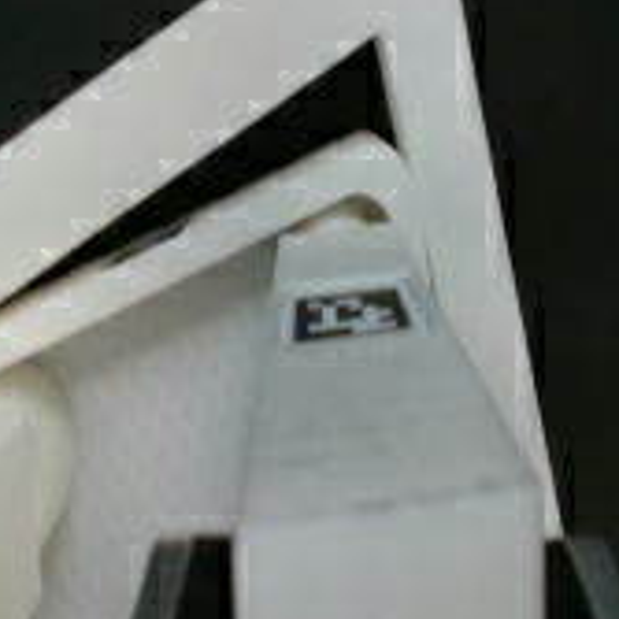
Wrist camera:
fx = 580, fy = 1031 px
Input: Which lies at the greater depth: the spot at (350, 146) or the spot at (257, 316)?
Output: The spot at (257, 316)
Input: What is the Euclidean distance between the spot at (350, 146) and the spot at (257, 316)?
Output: 0.046 m
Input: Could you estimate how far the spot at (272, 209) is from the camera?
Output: 0.161 m
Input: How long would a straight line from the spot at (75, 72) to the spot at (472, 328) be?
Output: 0.123 m
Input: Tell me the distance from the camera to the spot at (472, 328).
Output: 0.160 m
